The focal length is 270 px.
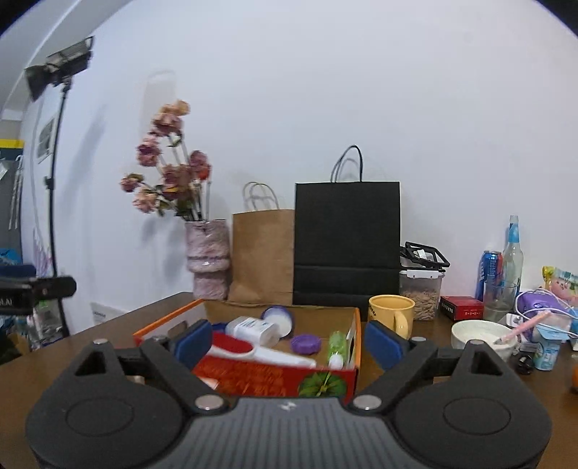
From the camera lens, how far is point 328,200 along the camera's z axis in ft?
1.997

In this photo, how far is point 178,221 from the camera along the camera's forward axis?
2.899 feet

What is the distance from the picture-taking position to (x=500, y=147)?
523 mm

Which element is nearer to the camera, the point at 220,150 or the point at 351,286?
the point at 351,286

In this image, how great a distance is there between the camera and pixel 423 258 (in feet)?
1.858

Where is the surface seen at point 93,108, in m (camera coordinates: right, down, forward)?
(-1.087, -0.840, 1.000)

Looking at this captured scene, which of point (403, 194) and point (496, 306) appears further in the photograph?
point (403, 194)

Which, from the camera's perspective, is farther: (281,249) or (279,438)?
(281,249)

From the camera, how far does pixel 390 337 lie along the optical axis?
105 millimetres

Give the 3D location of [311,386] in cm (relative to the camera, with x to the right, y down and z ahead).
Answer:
(2.5, 14.9, 29.0)

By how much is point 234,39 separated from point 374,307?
3.249 feet

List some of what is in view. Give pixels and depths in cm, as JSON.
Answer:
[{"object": "purple lid", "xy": [306, 343], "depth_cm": 45.1}, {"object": "white jar", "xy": [279, 318], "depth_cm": 51.2}, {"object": "white bottle", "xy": [253, 329], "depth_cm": 46.7}, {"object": "red lint brush", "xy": [231, 348], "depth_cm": 42.2}, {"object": "yellow mug", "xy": [392, 312], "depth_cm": 45.8}, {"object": "green bottle", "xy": [336, 346], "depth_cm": 42.2}]

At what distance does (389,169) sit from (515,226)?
1.250 ft

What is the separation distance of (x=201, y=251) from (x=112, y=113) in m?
0.950

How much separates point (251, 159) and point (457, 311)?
2.298 feet

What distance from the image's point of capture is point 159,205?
2.306 ft

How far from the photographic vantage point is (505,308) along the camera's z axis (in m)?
0.451

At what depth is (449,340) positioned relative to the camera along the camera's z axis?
0.456 metres
